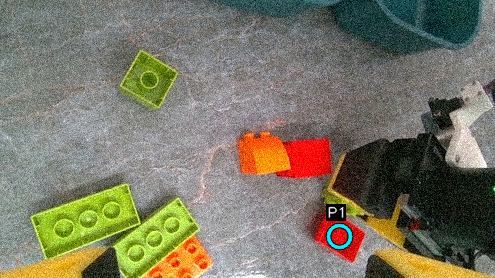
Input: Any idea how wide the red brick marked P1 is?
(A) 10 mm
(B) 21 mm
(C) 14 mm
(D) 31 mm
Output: (D) 31 mm
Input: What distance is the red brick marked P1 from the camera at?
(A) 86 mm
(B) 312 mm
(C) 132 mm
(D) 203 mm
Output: (B) 312 mm
